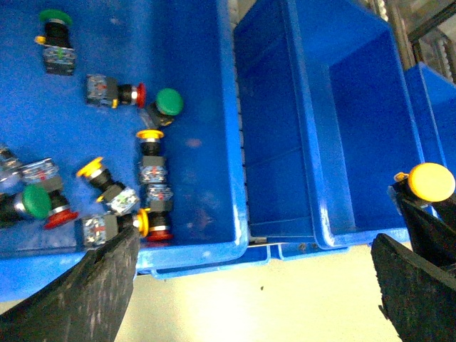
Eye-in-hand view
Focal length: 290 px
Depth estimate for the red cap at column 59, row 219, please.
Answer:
31 centimetres
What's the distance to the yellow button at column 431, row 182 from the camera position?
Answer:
27 centimetres
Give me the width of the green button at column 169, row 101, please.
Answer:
4 centimetres
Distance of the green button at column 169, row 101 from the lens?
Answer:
39 centimetres
